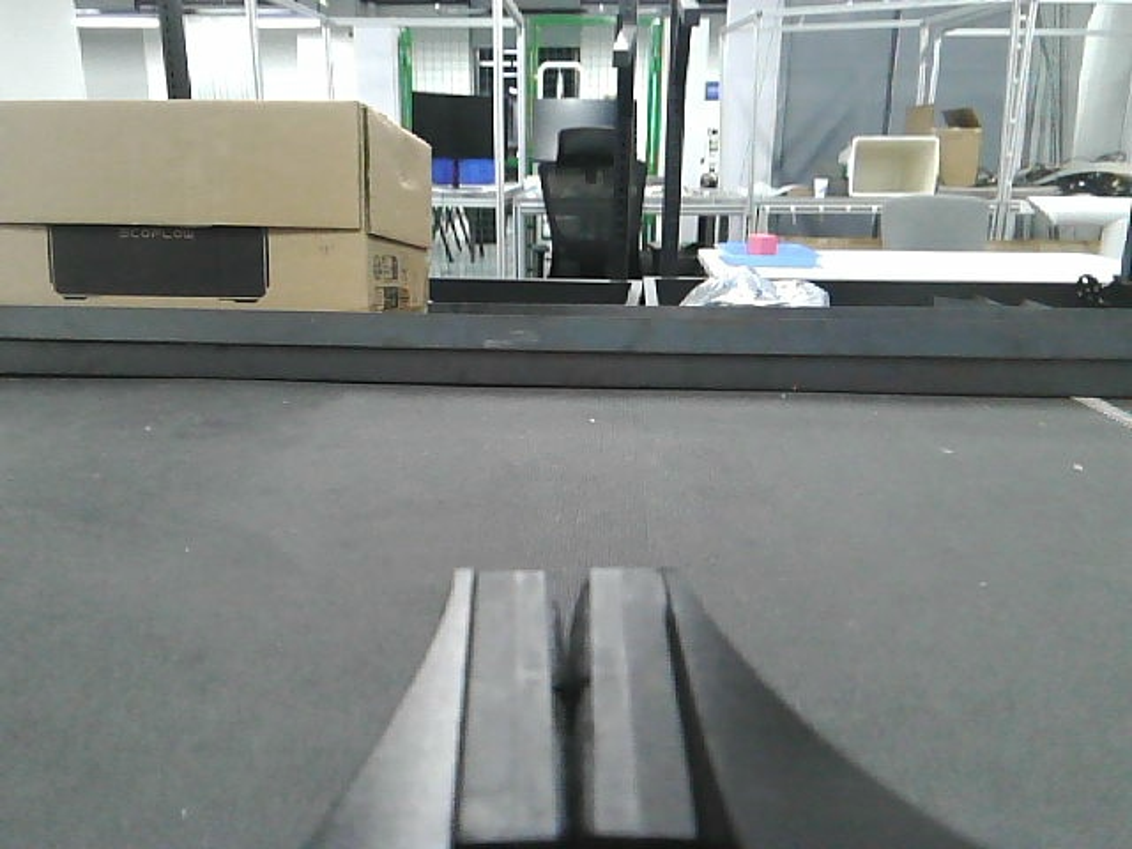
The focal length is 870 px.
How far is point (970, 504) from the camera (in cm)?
62.2
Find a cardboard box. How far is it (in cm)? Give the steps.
Location: (163, 202)
Opposite edges: (213, 306), (216, 101)
Size in the image = sqrt((216 - 213)^2 + (306 - 101)^2) = 205 px
Real size: about 21.6 cm
Distance = focal length * real size / size in the image = 870 * 21.6 / 205 = 91.7 cm
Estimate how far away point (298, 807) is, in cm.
33.6
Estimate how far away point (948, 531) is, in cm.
57.9
